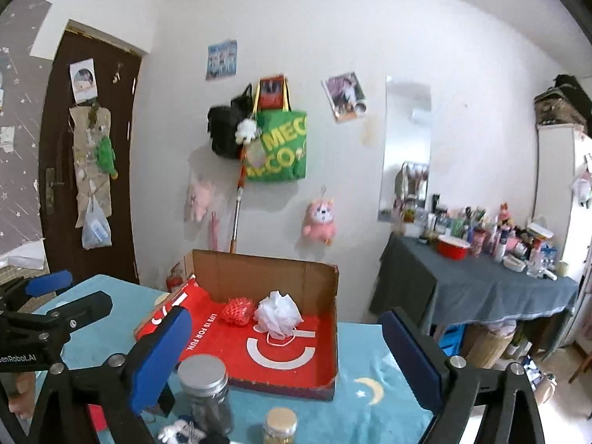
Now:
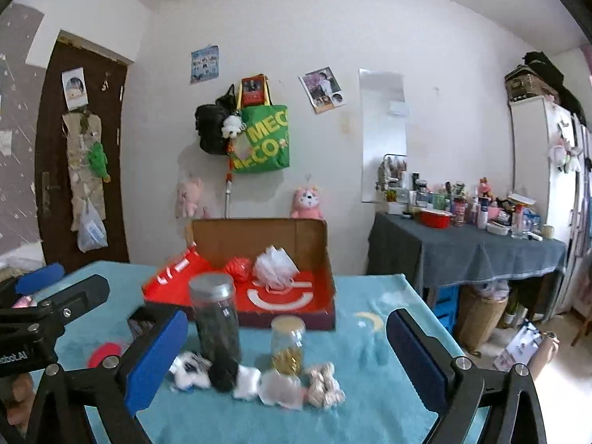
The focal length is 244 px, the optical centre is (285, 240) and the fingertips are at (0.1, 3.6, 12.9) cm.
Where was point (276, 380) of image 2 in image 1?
out of view
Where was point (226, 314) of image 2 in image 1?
[219, 401]
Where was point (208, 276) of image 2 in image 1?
[203, 363]
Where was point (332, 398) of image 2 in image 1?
out of view
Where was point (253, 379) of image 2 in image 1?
out of view
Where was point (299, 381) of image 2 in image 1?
out of view
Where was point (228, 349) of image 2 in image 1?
[220, 421]
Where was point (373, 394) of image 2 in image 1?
out of view
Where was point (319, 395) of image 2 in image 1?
out of view
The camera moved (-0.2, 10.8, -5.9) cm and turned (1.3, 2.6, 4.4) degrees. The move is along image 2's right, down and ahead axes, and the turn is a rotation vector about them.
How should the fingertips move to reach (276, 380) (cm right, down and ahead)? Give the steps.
In image 1: out of view, so can't triangulate
Depth by eye ~ 25.7 cm
Right of the camera ~ -1.1 cm
Down from the camera ~ 16.7 cm
From the fingertips = (right, down, depth) - fingertips = (-1.1, 16.7, 25.7) - (0.1, 3.6, 12.9) = (-1.2, 13.1, 12.8) cm
Between the fingers? no
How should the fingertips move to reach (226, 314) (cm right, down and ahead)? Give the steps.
In image 1: (219, 401)
Lens distortion: too large to triangulate
Depth by eye ~ 28.0 cm
Right of the camera ~ -7.1 cm
Down from the camera ~ 8.9 cm
From the fingertips = (right, down, depth) - fingertips = (-7.1, 8.9, 28.0) - (0.1, 3.6, 12.9) = (-7.2, 5.3, 15.1) cm
Between the fingers? no
